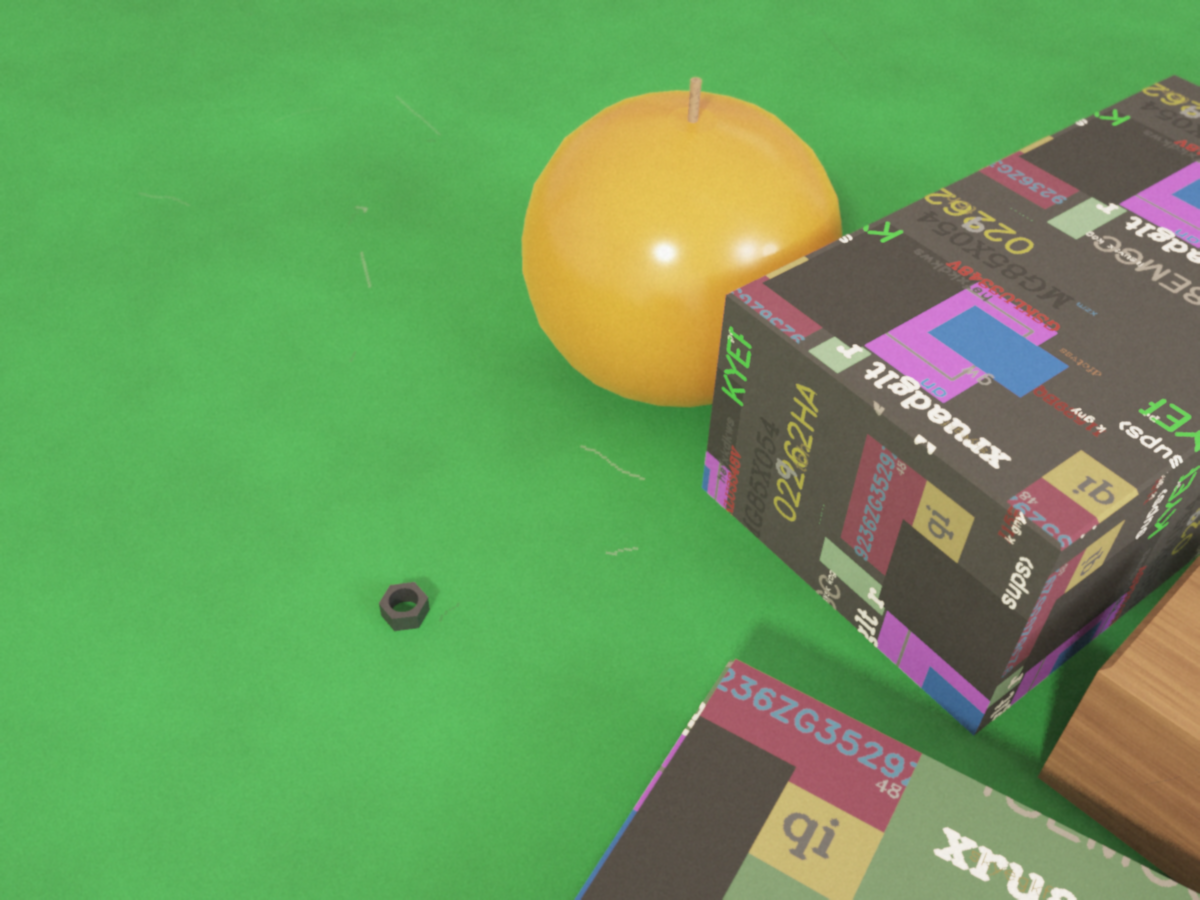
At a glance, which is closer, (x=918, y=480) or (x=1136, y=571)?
(x=918, y=480)

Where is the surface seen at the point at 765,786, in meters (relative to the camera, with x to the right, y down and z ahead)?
(0.030, 0.061, 0.214)

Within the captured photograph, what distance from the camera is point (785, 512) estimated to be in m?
0.272

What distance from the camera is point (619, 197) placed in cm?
27.0

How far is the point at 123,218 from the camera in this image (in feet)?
1.229

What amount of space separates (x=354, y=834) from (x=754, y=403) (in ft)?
0.403

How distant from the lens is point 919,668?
0.256 metres

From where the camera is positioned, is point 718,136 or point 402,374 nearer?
point 718,136

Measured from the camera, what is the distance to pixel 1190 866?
0.734 feet

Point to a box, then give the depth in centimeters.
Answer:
[984, 405], 23.1 centimeters

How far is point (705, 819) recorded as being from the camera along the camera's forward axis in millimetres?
209

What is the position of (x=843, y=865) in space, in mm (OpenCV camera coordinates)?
(42, 71, 204)

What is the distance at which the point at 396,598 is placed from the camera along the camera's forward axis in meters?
0.271

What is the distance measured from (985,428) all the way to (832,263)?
5.6cm

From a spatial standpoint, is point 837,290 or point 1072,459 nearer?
point 1072,459

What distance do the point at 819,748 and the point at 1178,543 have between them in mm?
105

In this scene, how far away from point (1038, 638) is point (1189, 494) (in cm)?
4.4

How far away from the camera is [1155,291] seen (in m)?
0.257
